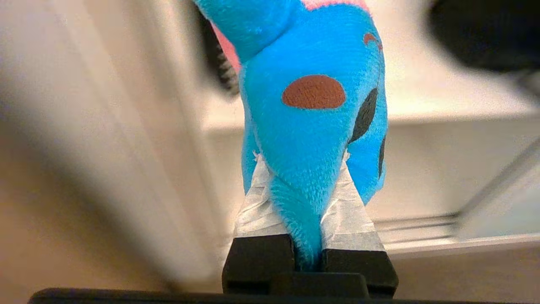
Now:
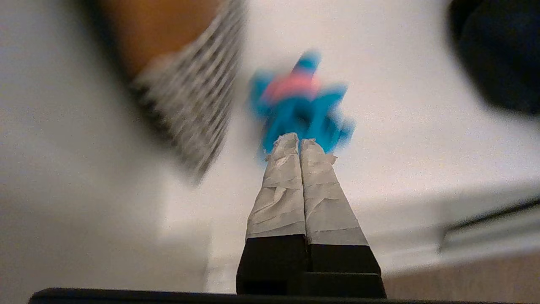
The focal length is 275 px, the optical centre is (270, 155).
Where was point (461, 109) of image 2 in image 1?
[436, 71]
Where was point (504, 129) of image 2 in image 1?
[472, 83]
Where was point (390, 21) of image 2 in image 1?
[377, 23]
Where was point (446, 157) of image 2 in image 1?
[423, 97]
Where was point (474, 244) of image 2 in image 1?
[476, 217]
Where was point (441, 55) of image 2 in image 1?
[418, 41]
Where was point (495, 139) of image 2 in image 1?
[464, 89]
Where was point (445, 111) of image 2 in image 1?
[422, 71]
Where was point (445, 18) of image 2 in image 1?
[422, 22]
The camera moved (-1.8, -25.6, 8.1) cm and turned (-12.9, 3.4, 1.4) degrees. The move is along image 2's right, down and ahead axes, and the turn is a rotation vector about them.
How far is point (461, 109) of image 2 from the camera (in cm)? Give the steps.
Same point in image 1: (436, 71)
Lens distortion: small
Without the rotation = (436, 71) rotated by (12.9, -3.4, -1.4) degrees = (427, -3)
Parallax in y = -3 - 109 = -112 px
Pixels from centre = -3 - 155 = -158 px
Depth = (focal length × move down - pixels from centre × move ahead) / parallax = (275 × (-25.6) - (-158) × 8.1) / (-112) = (-7040 - (-1279.8)) / (-112) = -5760.2 / (-112) = 51.4 cm
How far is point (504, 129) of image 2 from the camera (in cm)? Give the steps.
Same point in image 1: (472, 83)
Lens distortion: small
Without the rotation = (472, 83) rotated by (12.9, -3.4, -1.4) degrees = (462, 11)
Parallax in y = 11 - 129 = -118 px
Pixels from centre = 11 - 155 = -144 px
Depth = (focal length × move down - pixels from centre × move ahead) / parallax = (275 × (-25.6) - (-144) × 8.1) / (-118) = (-7040 - (-1166.4)) / (-118) = -5873.6 / (-118) = 49.8 cm
